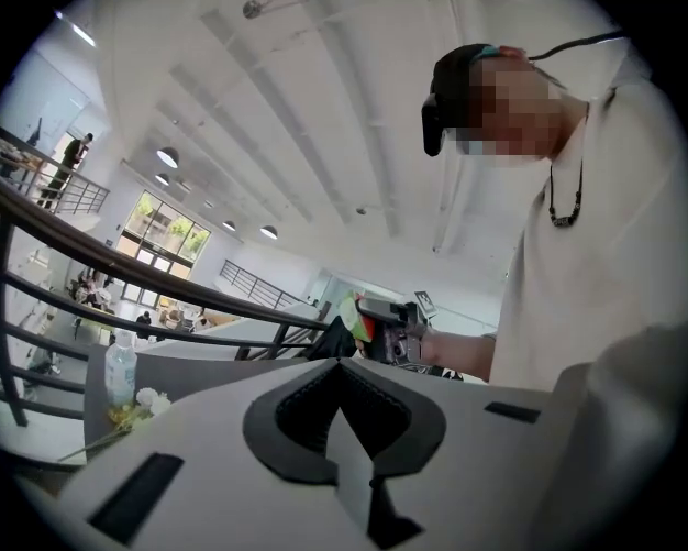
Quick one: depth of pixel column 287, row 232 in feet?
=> It's about 20.4 ft away.
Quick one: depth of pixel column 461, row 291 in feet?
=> It's about 11.2 ft away.
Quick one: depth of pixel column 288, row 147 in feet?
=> It's about 9.5 ft away.
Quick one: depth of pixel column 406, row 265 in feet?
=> It's about 13.6 ft away.
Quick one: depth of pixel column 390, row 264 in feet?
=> It's about 14.2 ft away.
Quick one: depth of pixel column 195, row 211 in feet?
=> It's about 15.3 ft away.
